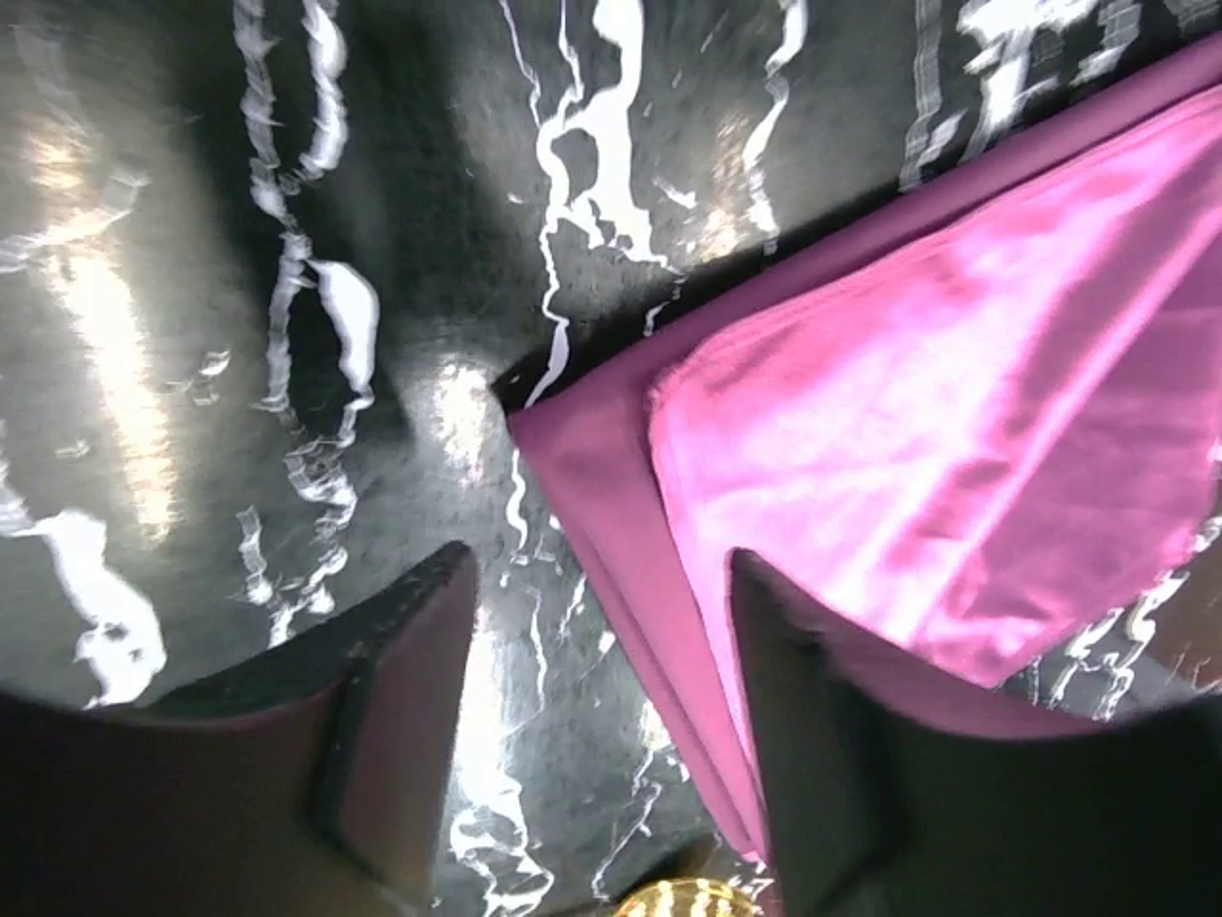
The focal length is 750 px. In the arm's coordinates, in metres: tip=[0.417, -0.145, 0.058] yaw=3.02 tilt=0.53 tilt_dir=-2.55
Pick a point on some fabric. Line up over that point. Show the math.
Fabric: at (583, 440)
Going straight down, the gripper lands at: (553, 487)
Error right in the picture ≈ 0.007 m
Error up in the picture ≈ 0.011 m
Picture right, in the arm's axes = (cos(yaw), sin(yaw)) = (cos(3.02), sin(3.02)) = (-0.993, 0.121)
Picture up, in the arm's axes = (-sin(yaw), cos(yaw)) = (-0.121, -0.993)
Move = error right × picture right + error up × picture up = 0.007 × (-0.993, 0.121) + 0.011 × (-0.121, -0.993) = (-0.008, -0.010) m
New position = tip + move = (0.417, -0.145) + (-0.008, -0.010) = (0.409, -0.155) m
Length of the move = √((-0.008)² + (-0.010)²) = 0.013 m
Already lined up (within 0.02 m)? 0.013 < 0.02, so yes
